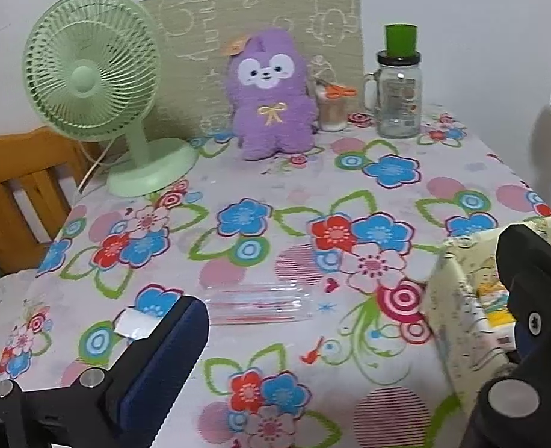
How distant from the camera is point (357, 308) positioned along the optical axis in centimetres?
34.0

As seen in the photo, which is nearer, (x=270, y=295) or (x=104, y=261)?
(x=270, y=295)

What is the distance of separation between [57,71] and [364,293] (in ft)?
1.54

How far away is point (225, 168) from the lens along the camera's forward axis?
599mm

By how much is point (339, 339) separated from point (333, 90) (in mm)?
432

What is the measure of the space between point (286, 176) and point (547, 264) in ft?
1.59

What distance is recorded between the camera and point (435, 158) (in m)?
0.52

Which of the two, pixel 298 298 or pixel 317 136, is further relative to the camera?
pixel 317 136

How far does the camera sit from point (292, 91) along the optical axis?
0.57 m

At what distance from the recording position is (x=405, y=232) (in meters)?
0.41

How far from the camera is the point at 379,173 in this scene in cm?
51.3

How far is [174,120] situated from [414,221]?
1.676ft

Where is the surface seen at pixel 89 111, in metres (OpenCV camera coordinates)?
(-0.266, -0.145, 0.451)

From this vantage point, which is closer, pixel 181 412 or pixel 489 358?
pixel 489 358

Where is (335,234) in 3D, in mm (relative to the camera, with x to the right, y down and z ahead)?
(70, 12, 426)

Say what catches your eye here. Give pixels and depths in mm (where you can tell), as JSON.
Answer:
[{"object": "small cup", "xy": [334, 108], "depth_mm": 615}, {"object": "green lid", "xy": [400, 40], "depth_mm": 496}, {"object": "green desk fan", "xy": [96, 73], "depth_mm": 418}, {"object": "purple plush toy", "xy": [270, 98], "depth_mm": 564}, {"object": "clear plastic packet", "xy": [259, 303]}]

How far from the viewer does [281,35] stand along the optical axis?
59.4 cm

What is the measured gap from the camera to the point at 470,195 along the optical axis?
0.44 meters
